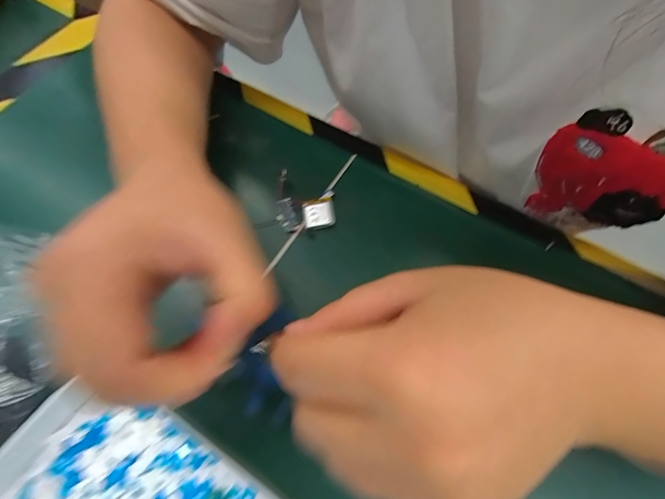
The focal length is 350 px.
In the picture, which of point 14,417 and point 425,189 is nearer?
point 14,417

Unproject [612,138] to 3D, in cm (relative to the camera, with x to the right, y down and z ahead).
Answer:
(13.7, -5.4, 17.0)

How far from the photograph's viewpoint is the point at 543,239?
10.15 inches

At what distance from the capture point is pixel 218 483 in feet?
0.641

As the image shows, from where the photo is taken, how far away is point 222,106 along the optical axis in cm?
29.7

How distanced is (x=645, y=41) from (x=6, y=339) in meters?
0.377

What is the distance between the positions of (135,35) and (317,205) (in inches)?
6.41

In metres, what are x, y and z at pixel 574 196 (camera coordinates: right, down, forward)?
(0.144, -0.031, 0.206)

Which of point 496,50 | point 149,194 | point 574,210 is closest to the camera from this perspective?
point 149,194

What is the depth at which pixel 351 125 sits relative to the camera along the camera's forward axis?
0.424m

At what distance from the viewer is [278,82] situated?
17.43 inches

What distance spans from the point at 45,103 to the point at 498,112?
1.357ft

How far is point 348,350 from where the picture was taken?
0.110 meters

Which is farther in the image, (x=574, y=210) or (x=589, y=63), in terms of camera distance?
(x=574, y=210)

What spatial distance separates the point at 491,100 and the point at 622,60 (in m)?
0.063

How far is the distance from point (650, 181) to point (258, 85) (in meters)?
0.397

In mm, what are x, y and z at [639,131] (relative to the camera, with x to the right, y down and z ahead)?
(144, -55, 164)

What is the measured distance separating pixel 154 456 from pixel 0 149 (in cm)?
33.0

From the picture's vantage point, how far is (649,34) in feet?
0.489

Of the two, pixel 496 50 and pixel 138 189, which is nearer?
pixel 138 189

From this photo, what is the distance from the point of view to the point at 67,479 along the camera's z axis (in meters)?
0.193

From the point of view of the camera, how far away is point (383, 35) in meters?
0.207

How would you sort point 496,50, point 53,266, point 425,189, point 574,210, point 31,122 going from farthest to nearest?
point 31,122
point 425,189
point 574,210
point 496,50
point 53,266
